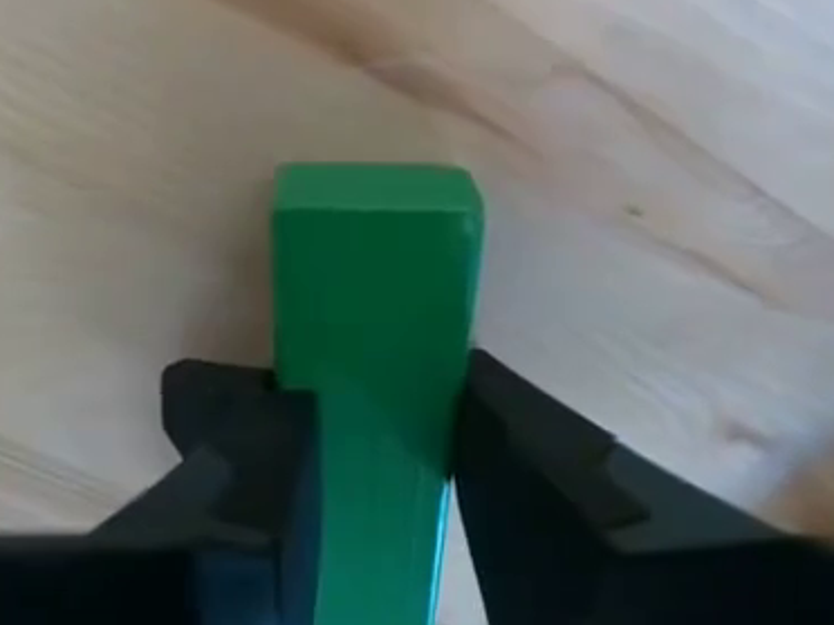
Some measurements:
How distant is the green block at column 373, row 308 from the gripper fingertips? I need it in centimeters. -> Roughly 2.9 cm.
